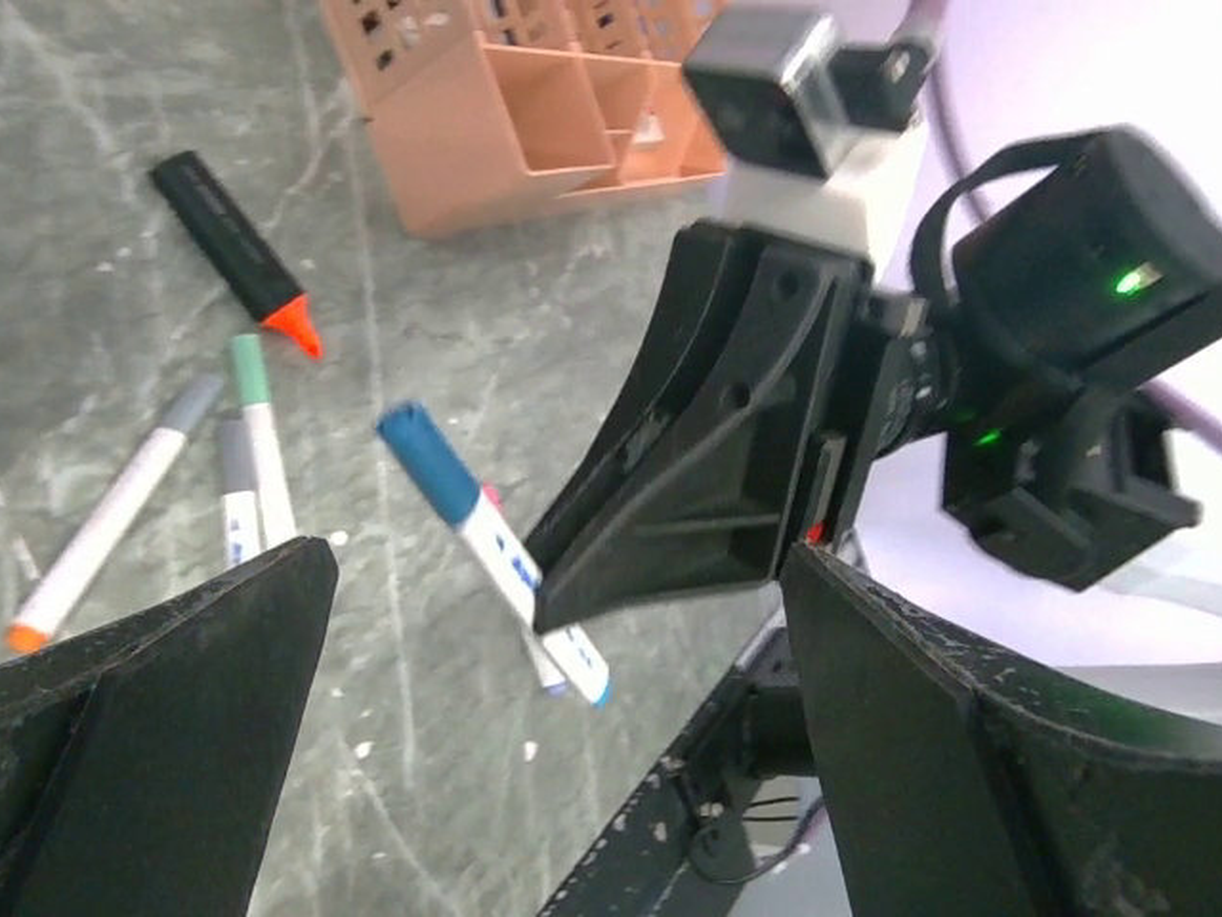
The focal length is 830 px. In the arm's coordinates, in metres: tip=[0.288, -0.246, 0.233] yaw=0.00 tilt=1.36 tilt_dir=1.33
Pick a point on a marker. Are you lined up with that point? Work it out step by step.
Marker: pixel (41, 616)
Spot straight below the gripper: (87, 656)
Gap right in the image ≈ -0.020 m
Gap up in the image ≈ 0.011 m
Image right, in the arm's axes = (cos(yaw), sin(yaw)) = (cos(0.00), sin(0.00)) = (1.000, 0.000)
Image up, in the arm's axes = (-sin(yaw), cos(yaw)) = (0.000, 1.000)
Move = gap right × image right + gap up × image up = -0.020 × (1.000, 0.000) + 0.011 × (0.000, 1.000) = (-0.020, 0.011) m
Goal = tip + move = (0.288, -0.246) + (-0.020, 0.011) = (0.268, -0.235) m
Length of the move = √((-0.020)² + 0.011²) = 0.023 m
Lined up (within 0.02 m)? 0.023 ≥ 0.02, so no
